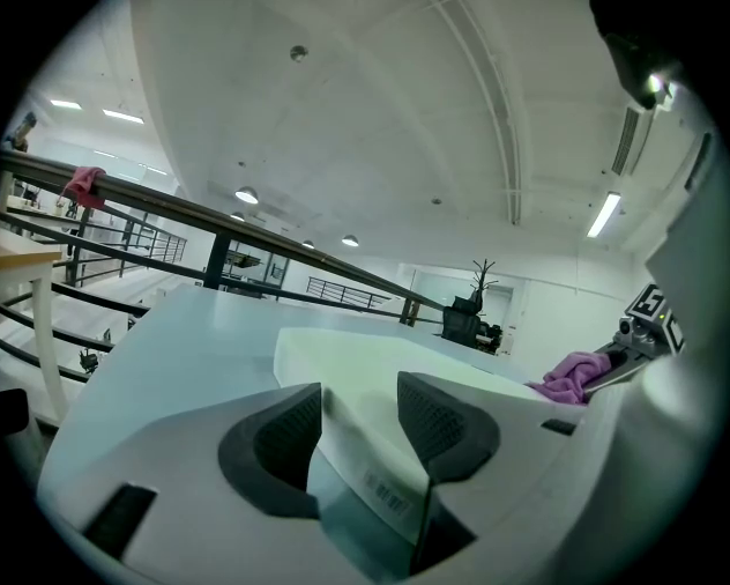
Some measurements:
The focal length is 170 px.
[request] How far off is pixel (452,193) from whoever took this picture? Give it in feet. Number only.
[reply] 10.4
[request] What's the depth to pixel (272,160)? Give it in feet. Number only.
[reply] 9.7
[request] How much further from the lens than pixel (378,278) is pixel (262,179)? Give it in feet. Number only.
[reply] 7.9
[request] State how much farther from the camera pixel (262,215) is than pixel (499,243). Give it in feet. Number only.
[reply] 4.9
